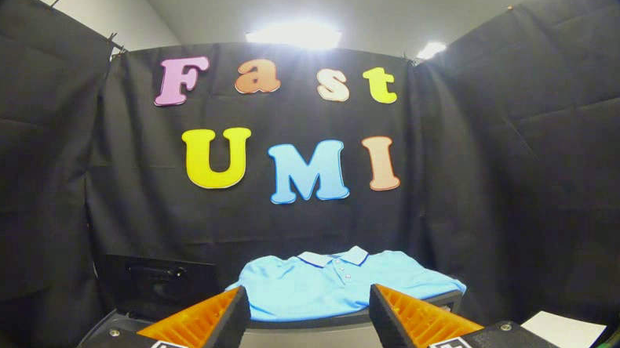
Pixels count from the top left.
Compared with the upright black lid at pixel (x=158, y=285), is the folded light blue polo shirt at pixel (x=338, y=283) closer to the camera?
yes
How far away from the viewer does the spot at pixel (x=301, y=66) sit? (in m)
Somewhere near 1.270 meters.
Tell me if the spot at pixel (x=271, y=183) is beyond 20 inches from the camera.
yes
